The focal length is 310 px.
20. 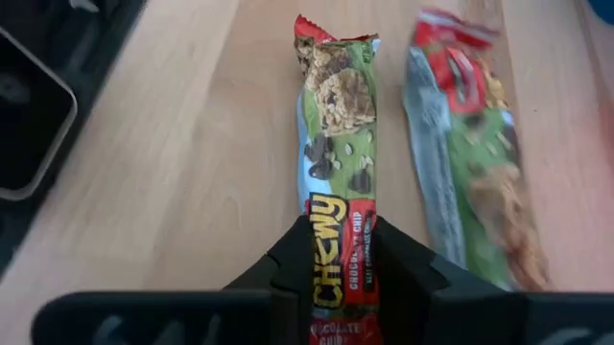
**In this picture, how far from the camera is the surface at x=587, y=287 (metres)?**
about 0.112 m

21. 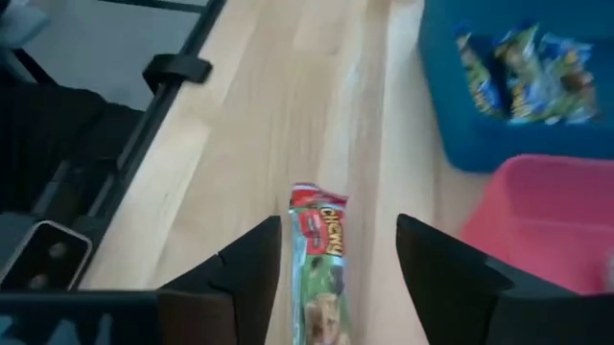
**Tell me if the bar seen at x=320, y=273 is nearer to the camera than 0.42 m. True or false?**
true

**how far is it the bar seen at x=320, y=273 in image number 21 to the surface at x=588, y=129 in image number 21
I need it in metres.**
about 0.180 m

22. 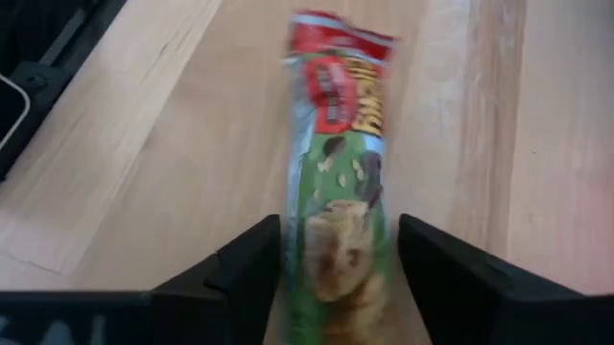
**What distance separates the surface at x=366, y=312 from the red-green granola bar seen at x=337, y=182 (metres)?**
about 0.037 m

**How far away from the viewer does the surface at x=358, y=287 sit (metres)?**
about 0.086 m

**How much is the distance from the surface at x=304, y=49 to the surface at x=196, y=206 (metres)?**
about 0.063 m

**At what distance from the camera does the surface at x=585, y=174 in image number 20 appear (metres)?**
about 0.132 m

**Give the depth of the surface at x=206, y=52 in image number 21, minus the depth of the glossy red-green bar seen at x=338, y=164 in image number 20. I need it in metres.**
0.222 m

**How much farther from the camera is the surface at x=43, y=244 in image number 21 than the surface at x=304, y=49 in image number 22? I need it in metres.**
0.065 m

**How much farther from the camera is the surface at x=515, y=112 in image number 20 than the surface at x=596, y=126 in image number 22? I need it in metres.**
0.031 m

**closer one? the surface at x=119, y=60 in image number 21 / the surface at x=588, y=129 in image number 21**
the surface at x=588, y=129 in image number 21

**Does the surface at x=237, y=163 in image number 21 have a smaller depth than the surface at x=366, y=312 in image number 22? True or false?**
false

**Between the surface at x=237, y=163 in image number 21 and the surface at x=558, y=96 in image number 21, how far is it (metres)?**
about 0.265 m

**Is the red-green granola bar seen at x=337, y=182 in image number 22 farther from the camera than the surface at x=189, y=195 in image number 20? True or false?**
false

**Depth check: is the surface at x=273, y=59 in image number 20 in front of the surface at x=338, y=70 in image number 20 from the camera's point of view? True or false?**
false

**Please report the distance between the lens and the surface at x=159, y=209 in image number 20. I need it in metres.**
about 0.114 m

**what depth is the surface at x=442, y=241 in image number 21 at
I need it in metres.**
about 0.082 m

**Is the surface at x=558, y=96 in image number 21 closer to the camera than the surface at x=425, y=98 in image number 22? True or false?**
false

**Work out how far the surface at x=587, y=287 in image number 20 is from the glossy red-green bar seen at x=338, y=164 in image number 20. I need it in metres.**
about 0.104 m

